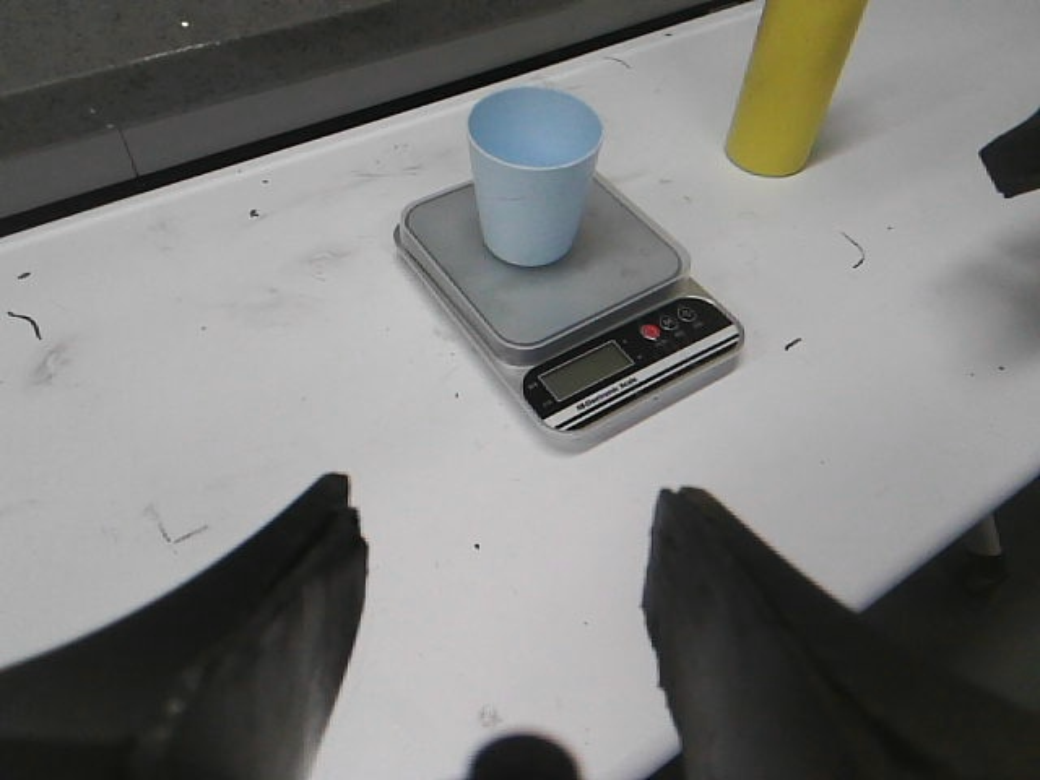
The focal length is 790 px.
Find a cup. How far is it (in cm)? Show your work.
Location: (537, 138)
Edge pixels: (535, 86), (535, 265)
Size in the image = 265 - 86 = 179 px
Real size ~ 10.1 cm
Distance from the camera = focal length * real size / size in the image = 790 * 10.1 / 179 = 44.6 cm
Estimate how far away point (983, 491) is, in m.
0.432
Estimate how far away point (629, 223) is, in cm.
50.9
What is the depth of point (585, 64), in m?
0.708
